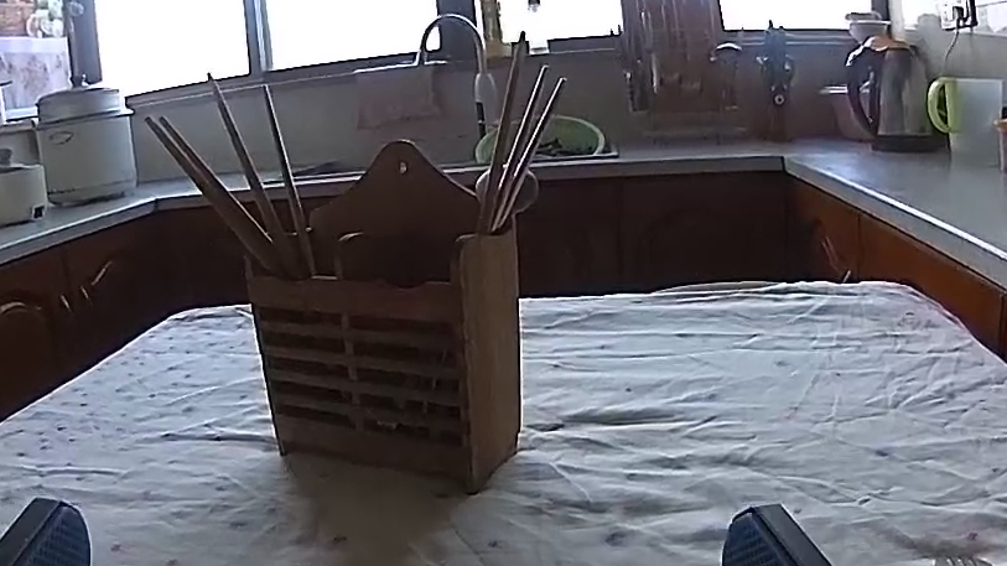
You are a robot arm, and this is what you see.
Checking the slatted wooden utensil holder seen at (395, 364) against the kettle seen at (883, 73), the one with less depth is the slatted wooden utensil holder.
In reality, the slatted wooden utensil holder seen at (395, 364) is 16 cm wide.
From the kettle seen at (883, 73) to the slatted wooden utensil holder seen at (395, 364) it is 147 cm.
